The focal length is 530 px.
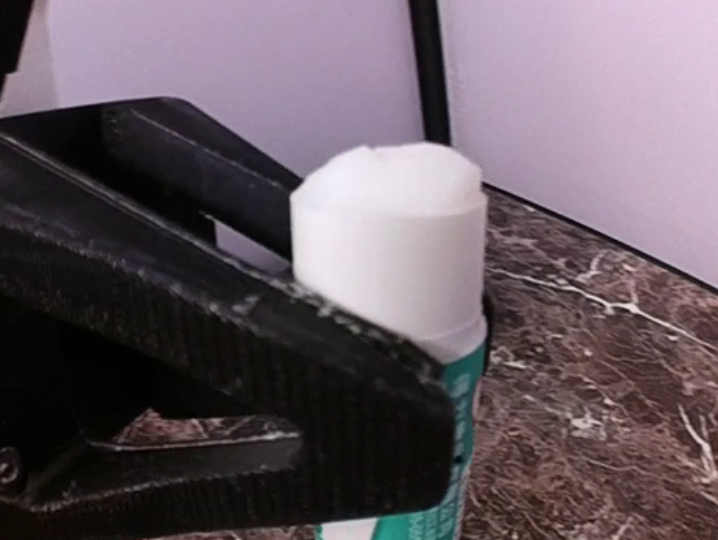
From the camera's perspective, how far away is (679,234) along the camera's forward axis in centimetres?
54.0

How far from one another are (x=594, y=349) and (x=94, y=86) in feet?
1.830

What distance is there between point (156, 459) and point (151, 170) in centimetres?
5.2

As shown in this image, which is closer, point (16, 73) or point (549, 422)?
point (16, 73)

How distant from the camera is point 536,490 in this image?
376mm

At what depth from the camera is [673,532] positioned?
12.55 inches

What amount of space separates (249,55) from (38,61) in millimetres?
515

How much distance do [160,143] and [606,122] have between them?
0.586 metres

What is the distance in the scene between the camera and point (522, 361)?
1.580ft

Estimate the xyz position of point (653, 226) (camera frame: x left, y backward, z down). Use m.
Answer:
(-0.349, -0.565, -0.054)

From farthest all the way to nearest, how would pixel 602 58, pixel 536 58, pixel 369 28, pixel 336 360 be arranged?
pixel 369 28, pixel 536 58, pixel 602 58, pixel 336 360

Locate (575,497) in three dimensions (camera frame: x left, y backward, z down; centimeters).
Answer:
(-16.8, -36.4, 17.6)

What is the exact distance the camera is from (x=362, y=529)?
0.066m

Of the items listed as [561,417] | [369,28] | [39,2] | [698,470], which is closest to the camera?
[39,2]

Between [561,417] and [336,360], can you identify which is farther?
[561,417]

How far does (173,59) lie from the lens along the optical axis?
0.513 meters

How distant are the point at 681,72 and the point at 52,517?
1.928 feet

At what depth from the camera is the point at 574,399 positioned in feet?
1.434

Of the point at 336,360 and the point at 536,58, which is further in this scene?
the point at 536,58

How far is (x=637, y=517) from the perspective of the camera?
0.337 meters

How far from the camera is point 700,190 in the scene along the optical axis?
493 mm

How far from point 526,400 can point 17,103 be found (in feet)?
1.453

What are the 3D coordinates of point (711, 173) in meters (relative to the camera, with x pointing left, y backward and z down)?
(-0.371, -0.473, -0.106)
